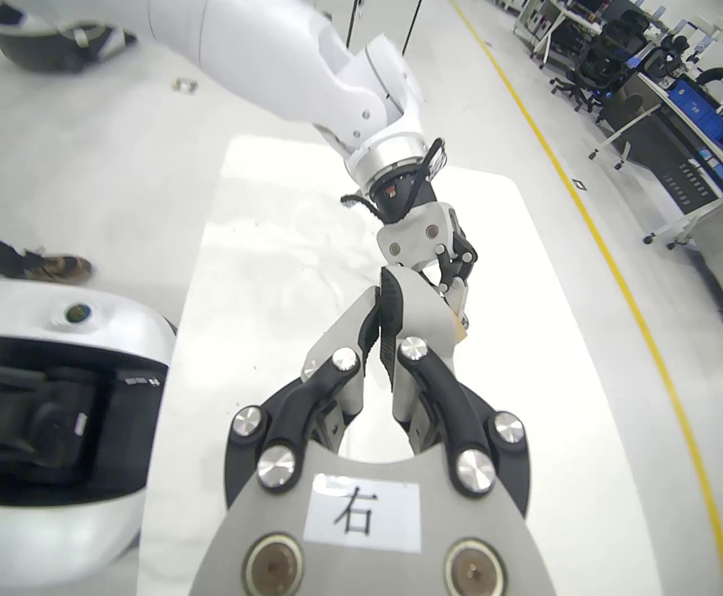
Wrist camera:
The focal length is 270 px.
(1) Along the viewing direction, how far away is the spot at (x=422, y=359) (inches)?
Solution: 3 inches
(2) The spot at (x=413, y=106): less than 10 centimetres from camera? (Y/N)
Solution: N
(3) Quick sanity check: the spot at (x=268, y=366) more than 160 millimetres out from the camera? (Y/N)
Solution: Y
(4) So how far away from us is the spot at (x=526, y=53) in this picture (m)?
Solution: 3.68 metres
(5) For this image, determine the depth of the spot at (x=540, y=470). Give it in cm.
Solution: 32 centimetres
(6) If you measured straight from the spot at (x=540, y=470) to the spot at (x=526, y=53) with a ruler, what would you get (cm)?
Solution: 534 centimetres
